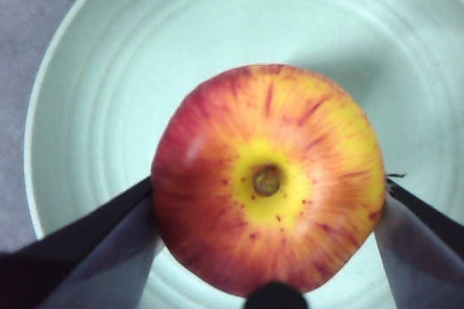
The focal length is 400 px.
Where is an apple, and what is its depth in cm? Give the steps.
Location: (269, 181)
Edges: (153, 187), (383, 170)
Size in the image = sqrt((383 - 153)**2 + (187 - 170)**2) = 231 px
Actual size ~ 6.6 cm
Distance = focal length * actual size / size in the image = 400 * 6.6 / 231 = 11.4 cm
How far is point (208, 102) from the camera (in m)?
0.109
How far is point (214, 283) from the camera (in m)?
0.109
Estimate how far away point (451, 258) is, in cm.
9.5
